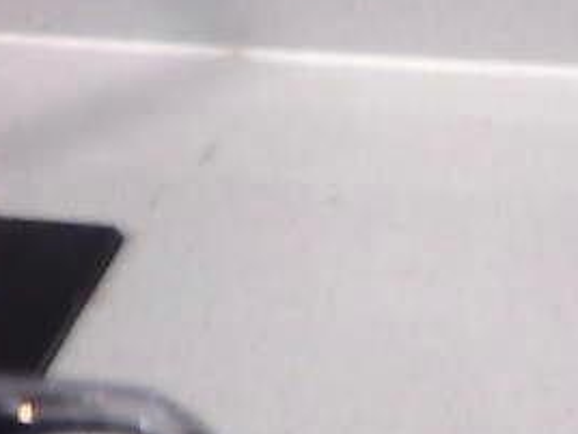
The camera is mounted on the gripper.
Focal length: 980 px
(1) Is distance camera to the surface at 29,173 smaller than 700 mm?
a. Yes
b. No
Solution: a.
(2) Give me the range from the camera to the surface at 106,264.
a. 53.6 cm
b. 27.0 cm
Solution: b.
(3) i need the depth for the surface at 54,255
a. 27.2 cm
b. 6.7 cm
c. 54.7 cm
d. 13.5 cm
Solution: a.
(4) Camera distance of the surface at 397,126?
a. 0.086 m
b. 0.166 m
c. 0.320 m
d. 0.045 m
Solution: c.
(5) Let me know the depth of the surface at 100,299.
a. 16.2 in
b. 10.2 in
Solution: b.
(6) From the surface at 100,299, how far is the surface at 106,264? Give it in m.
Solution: 0.013 m
